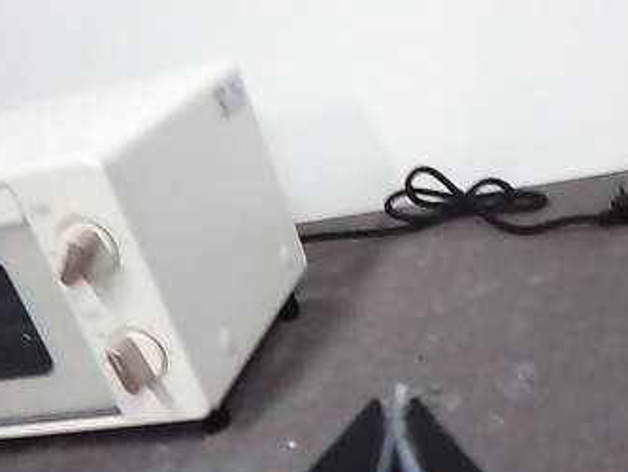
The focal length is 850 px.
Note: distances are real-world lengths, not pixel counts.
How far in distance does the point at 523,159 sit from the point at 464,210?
80 millimetres

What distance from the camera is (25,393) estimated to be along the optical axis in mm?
585

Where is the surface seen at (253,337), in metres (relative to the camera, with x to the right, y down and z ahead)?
(-0.043, 0.072, 0.611)

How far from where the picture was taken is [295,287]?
2.460 ft

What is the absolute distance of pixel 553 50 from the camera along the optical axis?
29.11 inches

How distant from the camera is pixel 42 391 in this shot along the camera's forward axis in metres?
0.58

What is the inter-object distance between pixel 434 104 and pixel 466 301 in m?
0.23

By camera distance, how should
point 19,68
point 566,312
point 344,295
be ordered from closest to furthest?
point 566,312 < point 344,295 < point 19,68

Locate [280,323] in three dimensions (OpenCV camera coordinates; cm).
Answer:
(-2.7, 7.2, 69.6)

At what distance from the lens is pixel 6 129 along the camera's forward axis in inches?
25.54

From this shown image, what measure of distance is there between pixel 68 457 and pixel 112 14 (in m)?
0.43

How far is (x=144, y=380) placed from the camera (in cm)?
53.5

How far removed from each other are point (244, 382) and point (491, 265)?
216 millimetres

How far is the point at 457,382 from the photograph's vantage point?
54.2cm

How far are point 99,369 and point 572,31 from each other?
1.569 feet

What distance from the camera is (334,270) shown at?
75.9 centimetres

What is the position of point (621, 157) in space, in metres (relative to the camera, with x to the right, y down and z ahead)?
(0.284, -0.073, 0.765)

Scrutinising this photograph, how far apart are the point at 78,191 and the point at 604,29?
469 millimetres

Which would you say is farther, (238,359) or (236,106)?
(236,106)

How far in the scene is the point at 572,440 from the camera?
1.492 ft

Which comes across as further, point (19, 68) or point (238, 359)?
point (19, 68)

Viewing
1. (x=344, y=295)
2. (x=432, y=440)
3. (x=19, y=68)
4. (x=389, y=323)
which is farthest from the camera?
(x=19, y=68)
